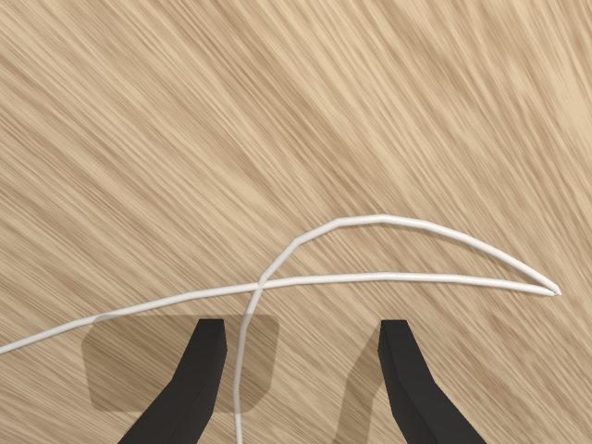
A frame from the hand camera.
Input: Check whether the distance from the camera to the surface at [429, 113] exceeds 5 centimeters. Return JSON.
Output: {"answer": true}
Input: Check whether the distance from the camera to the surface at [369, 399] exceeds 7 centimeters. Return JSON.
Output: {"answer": true}
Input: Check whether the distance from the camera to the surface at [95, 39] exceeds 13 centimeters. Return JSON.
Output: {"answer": false}
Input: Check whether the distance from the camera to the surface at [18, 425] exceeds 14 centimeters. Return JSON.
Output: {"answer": true}
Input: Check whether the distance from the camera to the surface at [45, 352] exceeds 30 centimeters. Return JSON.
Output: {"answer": false}
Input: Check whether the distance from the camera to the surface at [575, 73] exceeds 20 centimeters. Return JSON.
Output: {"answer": false}
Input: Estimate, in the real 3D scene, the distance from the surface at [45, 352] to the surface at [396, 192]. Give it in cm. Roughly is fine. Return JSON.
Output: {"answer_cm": 16}
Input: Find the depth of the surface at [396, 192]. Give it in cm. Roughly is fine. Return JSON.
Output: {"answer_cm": 12}
